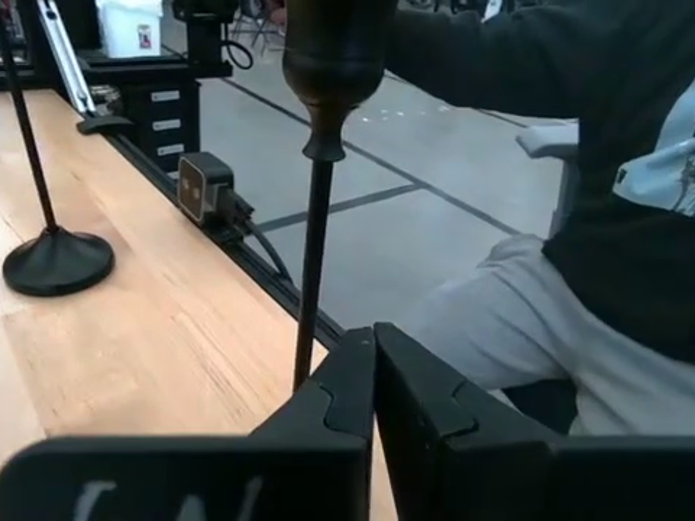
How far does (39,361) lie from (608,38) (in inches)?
28.50

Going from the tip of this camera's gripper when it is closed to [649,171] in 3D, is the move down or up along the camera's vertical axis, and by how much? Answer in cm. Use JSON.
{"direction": "up", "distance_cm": 12.8}

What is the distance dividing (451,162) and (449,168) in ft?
0.323

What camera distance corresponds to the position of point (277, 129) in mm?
3102

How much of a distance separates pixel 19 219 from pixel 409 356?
0.396 meters

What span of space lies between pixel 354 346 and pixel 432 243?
2044 millimetres

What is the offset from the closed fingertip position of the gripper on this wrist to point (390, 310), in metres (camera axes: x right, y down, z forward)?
(0.142, 0.155, 1.543)

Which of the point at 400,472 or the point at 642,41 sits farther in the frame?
the point at 642,41

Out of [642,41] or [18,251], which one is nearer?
[18,251]

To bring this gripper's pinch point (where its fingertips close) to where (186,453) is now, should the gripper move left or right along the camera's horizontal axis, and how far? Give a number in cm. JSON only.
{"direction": "left", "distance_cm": 1.9}

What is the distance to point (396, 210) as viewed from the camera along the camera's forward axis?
232.7 centimetres

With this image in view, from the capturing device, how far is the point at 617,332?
0.607 m

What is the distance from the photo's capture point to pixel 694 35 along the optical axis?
1.823 feet

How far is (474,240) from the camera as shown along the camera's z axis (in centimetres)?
217.2

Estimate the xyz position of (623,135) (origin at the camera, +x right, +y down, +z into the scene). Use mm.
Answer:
(361, -164, 622)

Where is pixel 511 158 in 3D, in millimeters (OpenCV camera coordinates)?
(1124, -699, 3251)

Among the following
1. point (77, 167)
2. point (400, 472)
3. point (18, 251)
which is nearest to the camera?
point (400, 472)

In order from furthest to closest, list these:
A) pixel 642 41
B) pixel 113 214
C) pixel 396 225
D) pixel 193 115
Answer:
pixel 396 225 → pixel 193 115 → pixel 642 41 → pixel 113 214

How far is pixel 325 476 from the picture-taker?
35 millimetres

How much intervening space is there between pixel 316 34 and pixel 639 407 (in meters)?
0.645

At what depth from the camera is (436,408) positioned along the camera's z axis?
67 millimetres

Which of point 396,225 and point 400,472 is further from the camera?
point 396,225

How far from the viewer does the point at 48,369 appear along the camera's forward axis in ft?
0.826

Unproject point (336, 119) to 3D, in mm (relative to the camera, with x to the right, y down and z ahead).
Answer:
(-3, -34, 113)

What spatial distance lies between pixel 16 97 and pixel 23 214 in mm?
148

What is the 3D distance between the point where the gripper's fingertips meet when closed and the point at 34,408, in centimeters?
21.2

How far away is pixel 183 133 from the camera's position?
2.557 ft
